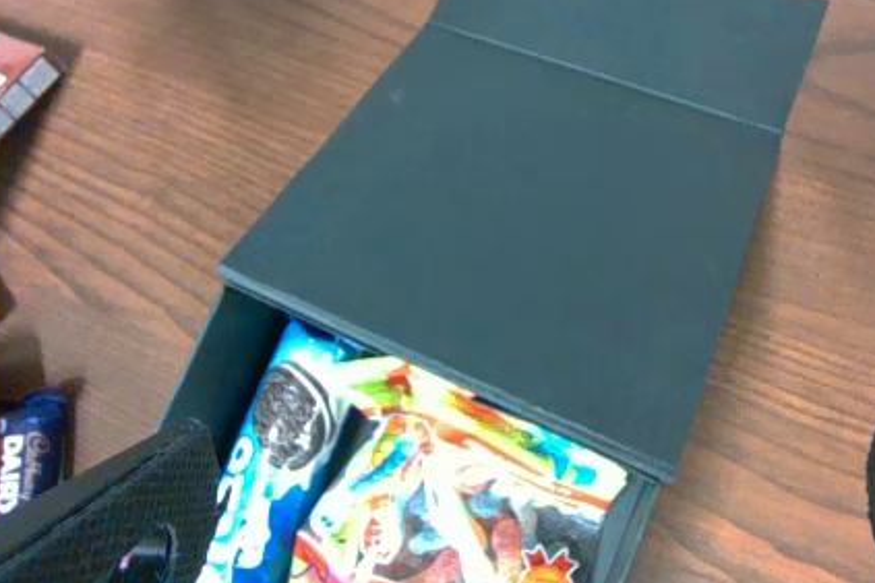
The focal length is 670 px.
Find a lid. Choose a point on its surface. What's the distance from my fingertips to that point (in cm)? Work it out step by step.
Where the fingertips would meet: pixel (530, 472), depth ≈ 9.5 cm
Lid: pixel (507, 228), depth ≈ 29.6 cm
Forward = object depth − fingertip depth = 29.6 − 9.5 = 20.1 cm
Right of the fingertips ≈ -1.0 cm
Down from the fingertips ≈ -3.4 cm
Total distance = √(forward² + right² + down²) = √(20.1² + (-1.0)² + (-3.4)²) = 20.4 cm
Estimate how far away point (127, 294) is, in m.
0.38
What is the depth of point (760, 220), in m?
0.33
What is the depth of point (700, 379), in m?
0.26
